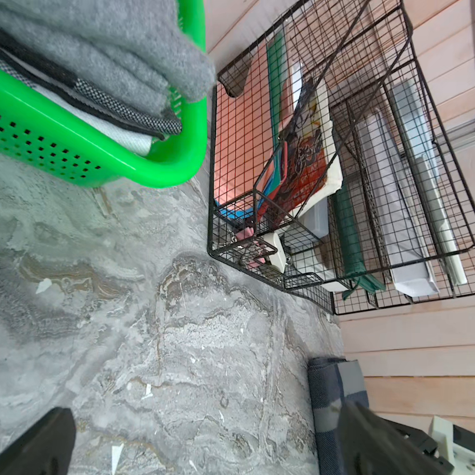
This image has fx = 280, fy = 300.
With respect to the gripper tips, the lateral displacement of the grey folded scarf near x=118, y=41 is 4.7 centimetres to the left.
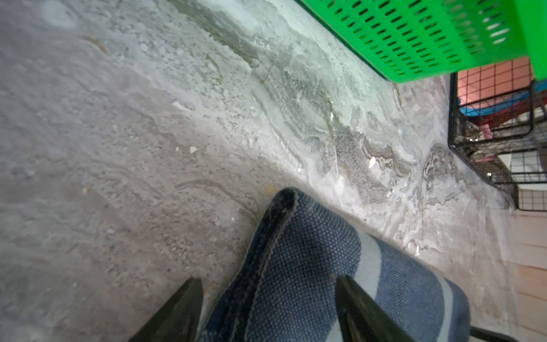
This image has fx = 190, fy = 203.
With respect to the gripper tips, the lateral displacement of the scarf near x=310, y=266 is 2.2 centimetres to the right.
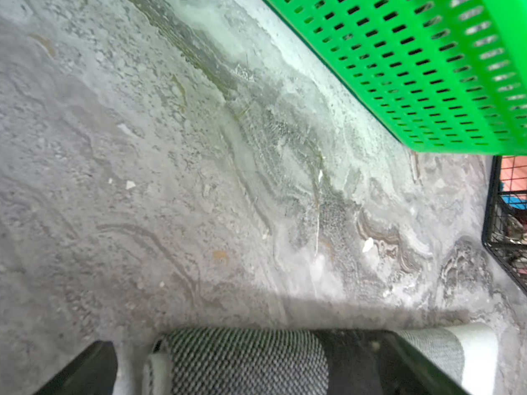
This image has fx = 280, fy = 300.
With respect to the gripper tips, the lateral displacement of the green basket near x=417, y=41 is 7.6 centimetres to the right.
